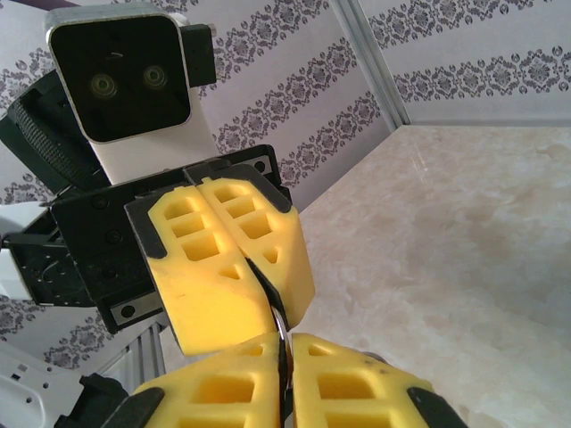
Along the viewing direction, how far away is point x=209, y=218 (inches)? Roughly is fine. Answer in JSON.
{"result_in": 5}

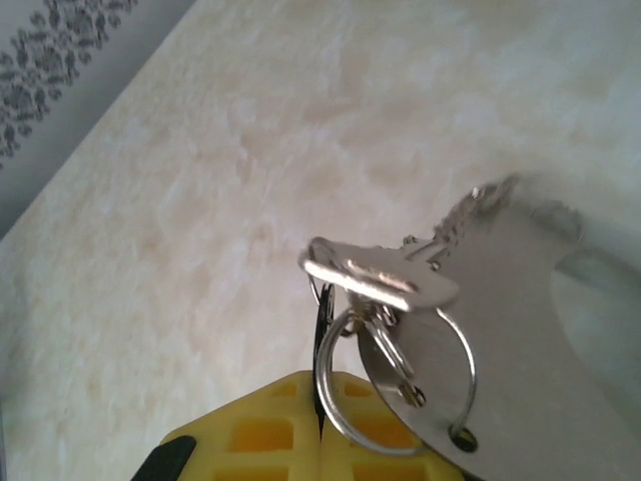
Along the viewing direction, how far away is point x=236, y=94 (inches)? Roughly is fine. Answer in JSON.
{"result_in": 14}

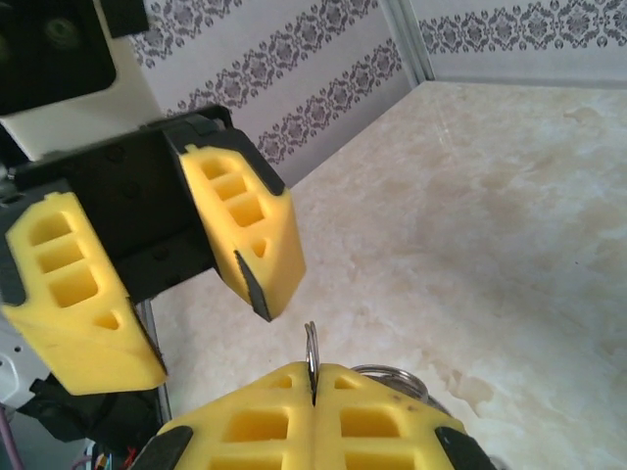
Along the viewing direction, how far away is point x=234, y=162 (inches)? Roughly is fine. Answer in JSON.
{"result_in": 5}

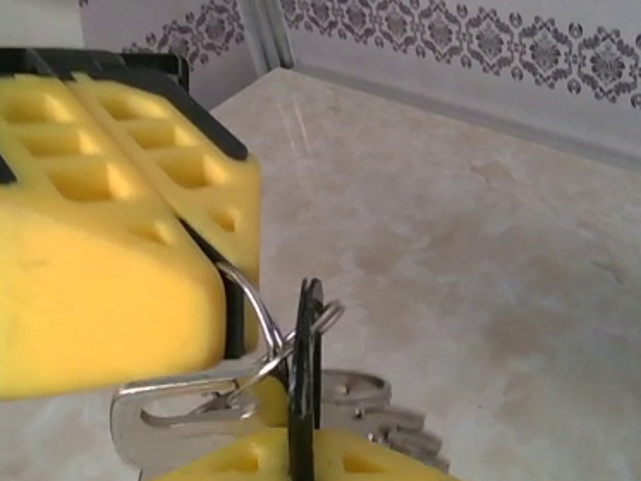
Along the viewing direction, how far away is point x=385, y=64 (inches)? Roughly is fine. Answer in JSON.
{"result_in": 31}

